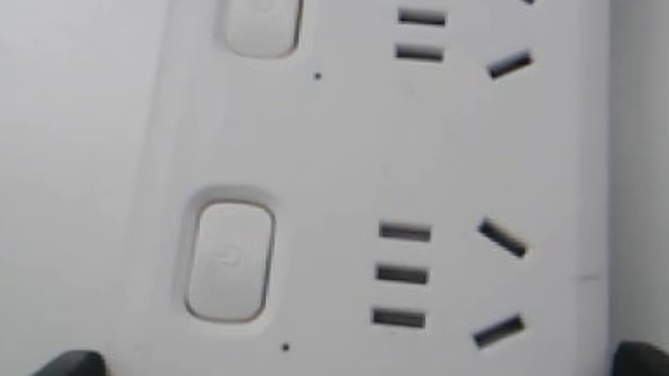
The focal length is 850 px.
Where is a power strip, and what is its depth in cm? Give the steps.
Position in the image: (364, 315)
Edges: (142, 177), (606, 179)
Apparent size = sqrt((606 - 142)**2 + (179 - 177)**2) = 464 px
Physical size ~ 6.1 cm
Distance = focal length * physical size / apparent size = 850 * 6.1 / 464 = 11.2 cm
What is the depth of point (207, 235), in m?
0.108
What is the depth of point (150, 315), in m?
0.105
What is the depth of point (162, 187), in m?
0.110
